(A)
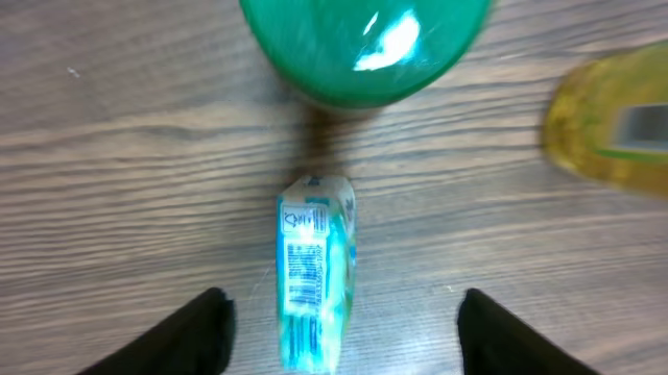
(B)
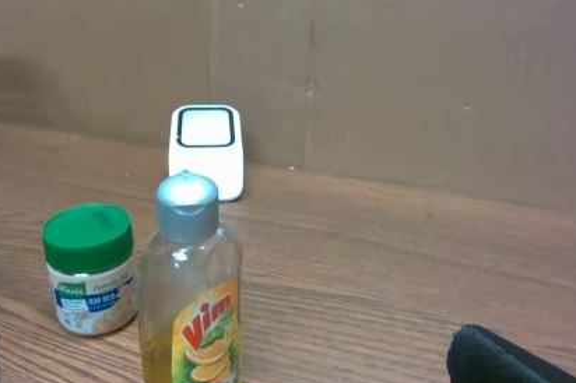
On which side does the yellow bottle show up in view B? Left.
